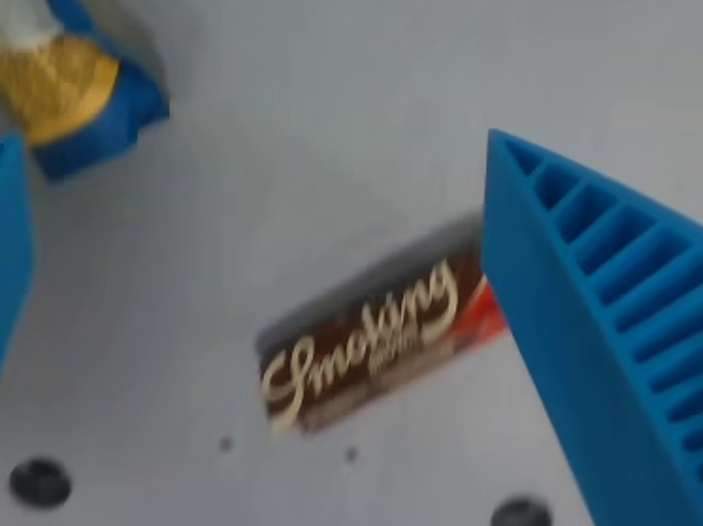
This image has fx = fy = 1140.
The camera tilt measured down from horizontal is 63°.
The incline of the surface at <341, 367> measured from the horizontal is 53°.
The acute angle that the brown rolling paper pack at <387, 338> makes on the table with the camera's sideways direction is 31°.
